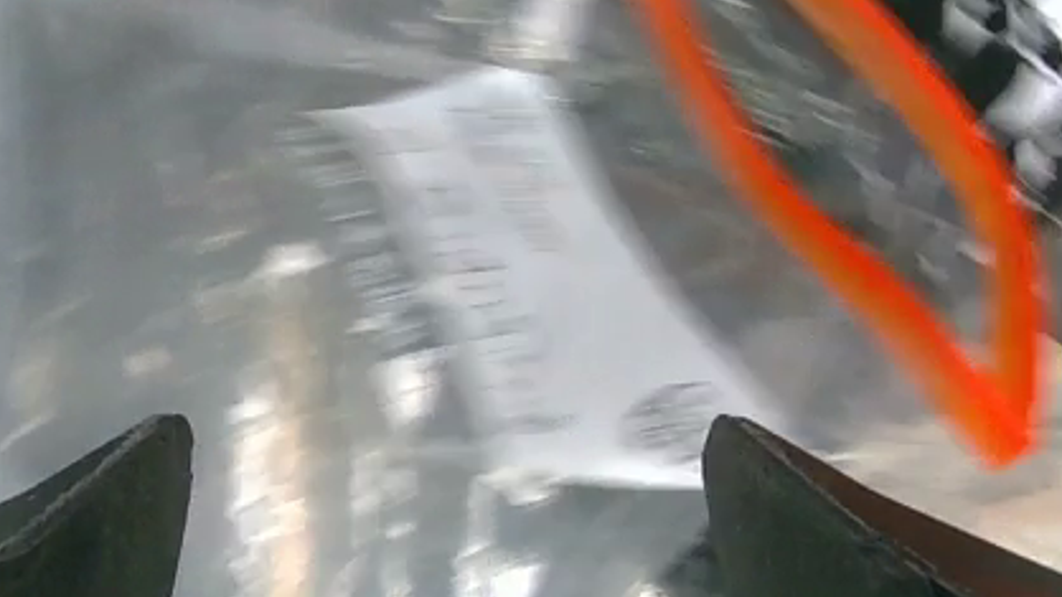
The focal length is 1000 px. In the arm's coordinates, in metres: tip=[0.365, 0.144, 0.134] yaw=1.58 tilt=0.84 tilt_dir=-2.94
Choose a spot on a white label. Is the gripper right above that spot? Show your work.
White label: pixel (529, 262)
Spot straight below the gripper: (546, 360)
Offset right in the picture: about -0.005 m
Offset up in the picture: about 0.027 m
Picture right, in the arm's axes = (cos(yaw), sin(yaw)) = (cos(1.58), sin(1.58)) = (-0.009, 1.000)
Picture up, in the arm's axes = (-sin(yaw), cos(yaw)) = (-1.000, -0.009)
Move = offset right * picture right + offset up * picture up = -0.005 * (-0.009, 1.000) + 0.027 * (-1.000, -0.009) = (-0.027, -0.005) m
Goal = tip + move = (0.365, 0.144) + (-0.027, -0.005) = (0.338, 0.139) m
Distance to move = sqrt((-0.027)^2 + (-0.005)^2) = 0.027 m
Lined up (within 0.02 m)? 0.027 >= 0.02, so no
